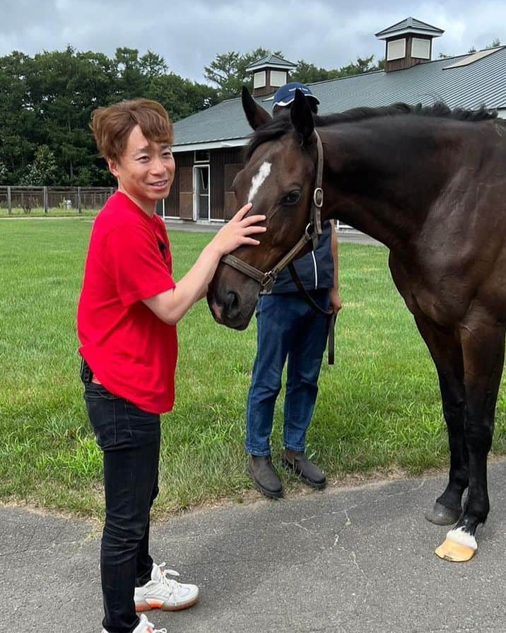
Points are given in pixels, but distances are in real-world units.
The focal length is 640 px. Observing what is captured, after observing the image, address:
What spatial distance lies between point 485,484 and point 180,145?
2546cm

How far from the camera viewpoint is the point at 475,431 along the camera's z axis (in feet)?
10.1

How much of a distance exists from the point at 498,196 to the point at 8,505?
9.36 ft

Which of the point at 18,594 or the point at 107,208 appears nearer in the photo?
the point at 107,208

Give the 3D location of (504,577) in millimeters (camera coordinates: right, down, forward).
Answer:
(1094, 1136, 2820)

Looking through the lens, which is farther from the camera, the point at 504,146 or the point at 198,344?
the point at 198,344

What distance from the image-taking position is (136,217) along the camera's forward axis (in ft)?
6.47

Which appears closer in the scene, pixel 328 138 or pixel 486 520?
pixel 328 138

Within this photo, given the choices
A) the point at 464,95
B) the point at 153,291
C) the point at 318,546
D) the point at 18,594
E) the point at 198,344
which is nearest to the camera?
the point at 153,291

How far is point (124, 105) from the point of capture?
2032 millimetres

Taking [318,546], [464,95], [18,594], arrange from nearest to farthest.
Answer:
[18,594] → [318,546] → [464,95]

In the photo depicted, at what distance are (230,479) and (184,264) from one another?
9313 millimetres

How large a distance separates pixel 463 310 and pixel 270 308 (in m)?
1.05

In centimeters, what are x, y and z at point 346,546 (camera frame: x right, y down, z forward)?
(44, 108, 301)

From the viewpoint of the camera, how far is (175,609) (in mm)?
2498

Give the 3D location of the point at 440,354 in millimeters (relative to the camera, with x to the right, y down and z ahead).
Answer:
(939, 194, 3284)

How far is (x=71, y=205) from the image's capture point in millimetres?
39889

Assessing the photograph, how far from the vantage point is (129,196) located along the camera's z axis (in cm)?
205

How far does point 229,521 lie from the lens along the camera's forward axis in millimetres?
3228

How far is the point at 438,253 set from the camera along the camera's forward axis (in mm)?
2890

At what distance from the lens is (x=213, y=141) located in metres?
25.7

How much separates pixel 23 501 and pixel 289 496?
4.72 feet

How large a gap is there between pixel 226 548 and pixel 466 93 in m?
19.9
